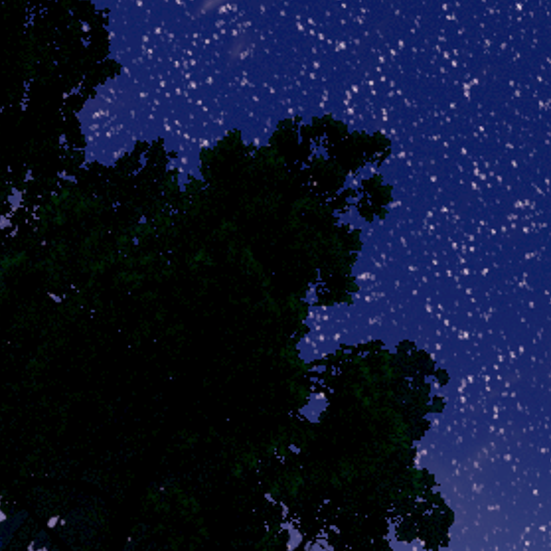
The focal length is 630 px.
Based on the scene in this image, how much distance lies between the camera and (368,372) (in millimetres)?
10685

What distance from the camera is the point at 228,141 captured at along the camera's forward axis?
1506 centimetres

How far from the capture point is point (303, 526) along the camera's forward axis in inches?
1938

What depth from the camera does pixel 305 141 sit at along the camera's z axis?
18902 mm

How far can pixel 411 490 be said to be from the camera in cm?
1176

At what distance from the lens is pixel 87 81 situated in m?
42.5

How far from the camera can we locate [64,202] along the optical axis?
10446 mm
